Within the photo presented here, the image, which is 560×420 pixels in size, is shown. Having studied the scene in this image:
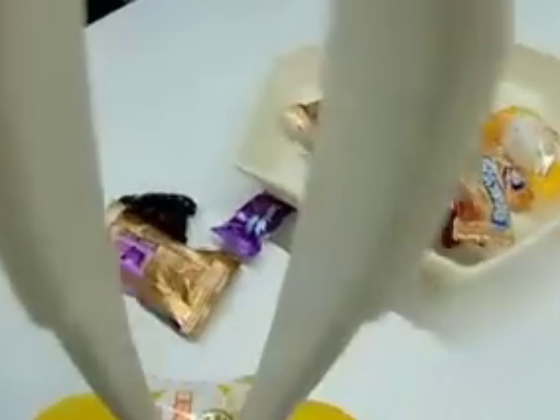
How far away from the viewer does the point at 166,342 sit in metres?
0.165

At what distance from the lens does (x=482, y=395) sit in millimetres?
129

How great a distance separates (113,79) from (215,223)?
257mm

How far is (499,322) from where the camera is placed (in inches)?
5.80

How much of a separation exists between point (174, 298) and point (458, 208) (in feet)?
0.391

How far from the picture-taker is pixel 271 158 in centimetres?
22.1

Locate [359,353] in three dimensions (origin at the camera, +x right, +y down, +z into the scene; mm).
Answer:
(32, 54, 150)

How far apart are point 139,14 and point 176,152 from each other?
421 millimetres

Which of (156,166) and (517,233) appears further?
(156,166)

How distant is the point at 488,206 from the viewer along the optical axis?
14.3cm

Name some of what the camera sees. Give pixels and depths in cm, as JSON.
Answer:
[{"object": "brown packet", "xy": [168, 271], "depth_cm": 17.5}]

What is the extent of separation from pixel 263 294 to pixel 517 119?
0.147m

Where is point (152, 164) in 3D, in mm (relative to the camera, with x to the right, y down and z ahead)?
(-82, -30, 259)

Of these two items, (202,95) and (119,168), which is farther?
(202,95)

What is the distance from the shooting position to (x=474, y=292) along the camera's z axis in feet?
0.521

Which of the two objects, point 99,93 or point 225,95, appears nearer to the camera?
point 225,95

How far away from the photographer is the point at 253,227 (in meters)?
0.193

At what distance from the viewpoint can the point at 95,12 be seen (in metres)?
2.177
